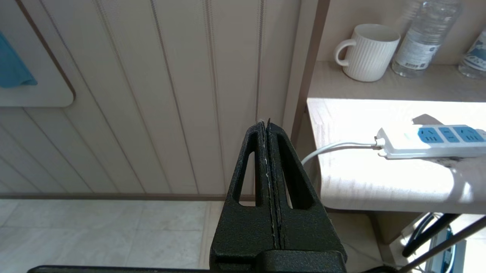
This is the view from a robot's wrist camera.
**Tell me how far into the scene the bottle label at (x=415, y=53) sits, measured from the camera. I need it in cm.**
The depth of the bottle label at (x=415, y=53) is 50.9 cm.

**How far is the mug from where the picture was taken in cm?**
The distance between the lens and the mug is 50.2 cm.

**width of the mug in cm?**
Side to side, the width of the mug is about 10.1 cm.

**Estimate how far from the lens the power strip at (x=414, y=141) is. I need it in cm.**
In this image, the depth of the power strip at (x=414, y=141) is roughly 38.5 cm.

